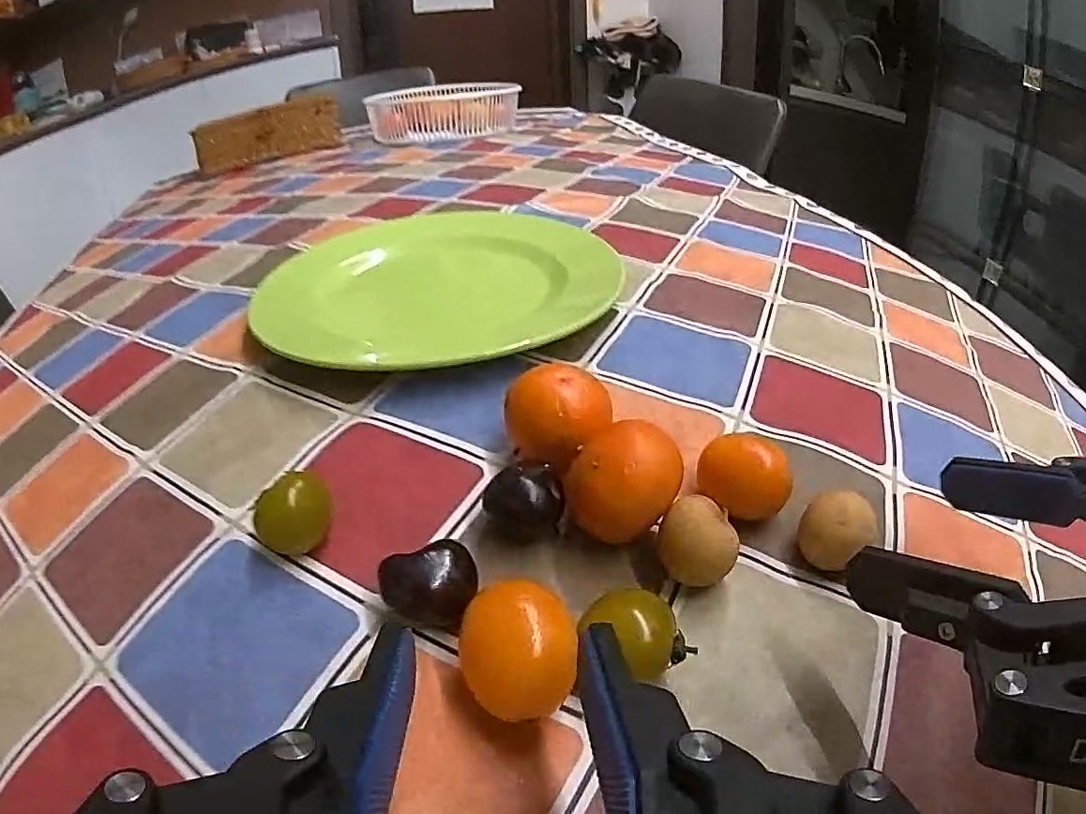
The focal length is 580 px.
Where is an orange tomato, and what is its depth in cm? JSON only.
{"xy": [520, 643], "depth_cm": 13.7}
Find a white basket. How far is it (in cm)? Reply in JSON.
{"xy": [452, 111], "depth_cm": 73.9}
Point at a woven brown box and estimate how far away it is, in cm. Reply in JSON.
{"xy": [295, 128], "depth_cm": 77.8}
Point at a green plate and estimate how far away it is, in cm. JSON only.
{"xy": [415, 293], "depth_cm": 32.8}
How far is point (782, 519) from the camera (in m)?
0.20
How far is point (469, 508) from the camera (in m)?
0.21
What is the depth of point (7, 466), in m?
0.25
